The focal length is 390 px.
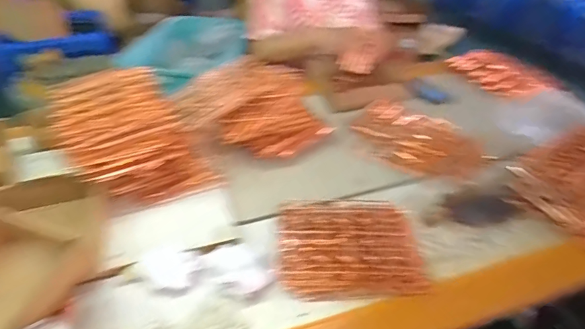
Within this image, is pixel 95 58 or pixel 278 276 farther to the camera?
pixel 95 58

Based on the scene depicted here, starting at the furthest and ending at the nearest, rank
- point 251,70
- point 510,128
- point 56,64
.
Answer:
point 56,64 > point 510,128 > point 251,70

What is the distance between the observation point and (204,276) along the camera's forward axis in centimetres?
63.2

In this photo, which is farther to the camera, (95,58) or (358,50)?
(95,58)

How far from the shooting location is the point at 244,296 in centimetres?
61.0

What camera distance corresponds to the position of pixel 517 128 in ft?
3.44

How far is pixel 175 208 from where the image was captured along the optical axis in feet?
2.56

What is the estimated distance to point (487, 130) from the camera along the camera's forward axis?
3.650 feet

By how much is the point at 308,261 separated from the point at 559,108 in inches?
30.05

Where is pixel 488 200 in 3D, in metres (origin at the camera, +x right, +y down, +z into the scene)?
(0.382, 0.069, 0.761)

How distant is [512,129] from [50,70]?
79.49 inches

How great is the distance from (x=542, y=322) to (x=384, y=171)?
2.622 feet

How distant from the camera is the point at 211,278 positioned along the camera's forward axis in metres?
0.63

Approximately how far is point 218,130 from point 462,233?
1.717 ft

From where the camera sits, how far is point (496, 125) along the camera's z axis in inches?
42.80

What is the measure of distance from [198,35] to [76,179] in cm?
147.7

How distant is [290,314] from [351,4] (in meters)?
0.97

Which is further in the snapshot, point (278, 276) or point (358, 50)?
point (358, 50)

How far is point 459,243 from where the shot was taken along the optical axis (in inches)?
27.58

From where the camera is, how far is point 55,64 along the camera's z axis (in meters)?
1.91

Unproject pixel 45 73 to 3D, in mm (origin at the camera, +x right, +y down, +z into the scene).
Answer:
(-1215, -446, 1876)

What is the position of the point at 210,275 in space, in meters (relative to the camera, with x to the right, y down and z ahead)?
(-0.135, 0.181, 0.632)

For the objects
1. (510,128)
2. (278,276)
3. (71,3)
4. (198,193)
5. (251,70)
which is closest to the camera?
(278,276)
